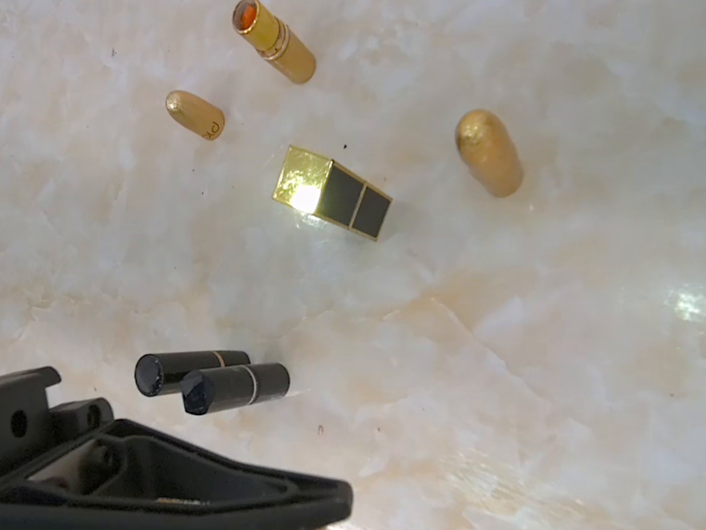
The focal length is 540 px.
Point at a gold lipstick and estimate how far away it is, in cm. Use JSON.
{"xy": [269, 36], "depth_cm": 26.4}
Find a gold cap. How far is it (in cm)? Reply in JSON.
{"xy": [200, 116], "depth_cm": 31.8}
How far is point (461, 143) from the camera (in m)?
0.196
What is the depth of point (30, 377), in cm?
14.0
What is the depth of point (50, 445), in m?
0.146
